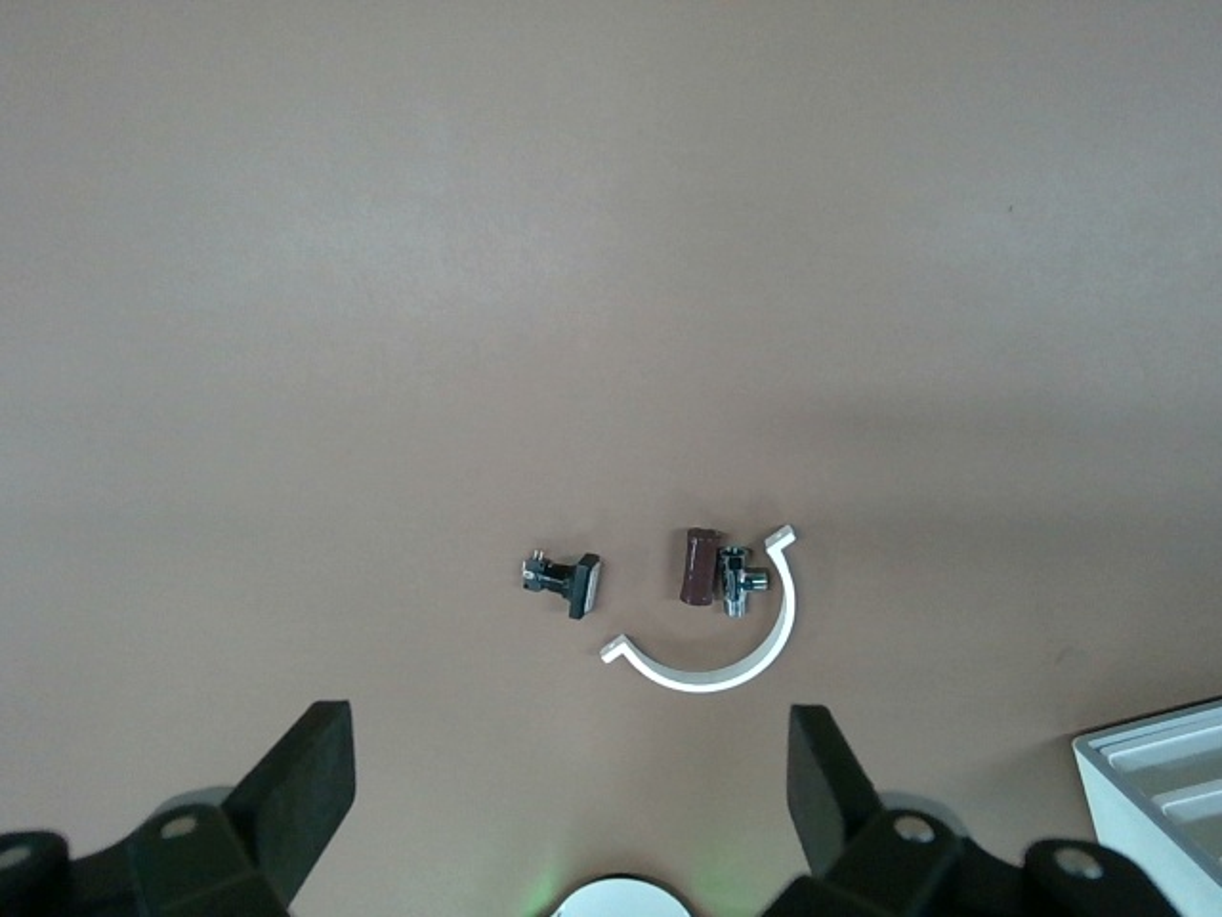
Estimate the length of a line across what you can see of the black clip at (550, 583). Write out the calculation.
Physical size ≈ 6.4 cm
Edge pixels: (524, 582), (597, 587)
Apparent size = sqrt((597 - 524)^2 + (587 - 582)^2) = 73 px
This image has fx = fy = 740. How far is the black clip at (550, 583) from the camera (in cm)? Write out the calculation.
Depth = focal length * physical size / apparent size = 740 * 6.4 / 73 = 64.9 cm
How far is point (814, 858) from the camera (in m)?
0.132
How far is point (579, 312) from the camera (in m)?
0.610
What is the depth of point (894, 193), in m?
0.577
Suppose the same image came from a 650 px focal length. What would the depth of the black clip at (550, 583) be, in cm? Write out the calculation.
Depth = focal length * physical size / apparent size = 650 * 6.4 / 73 = 57.0 cm
